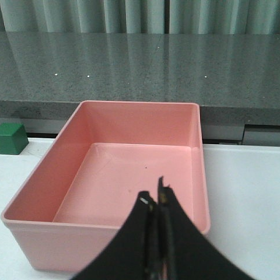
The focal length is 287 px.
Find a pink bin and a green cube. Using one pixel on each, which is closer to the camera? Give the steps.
Pink bin: at (72, 175), depth: about 52.1 cm
Green cube: at (9, 138), depth: about 58.5 cm
Depths: 52.1 < 58.5
Answer: pink bin
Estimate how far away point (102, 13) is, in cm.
114.9
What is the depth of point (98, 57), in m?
0.871
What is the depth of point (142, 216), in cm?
9.1
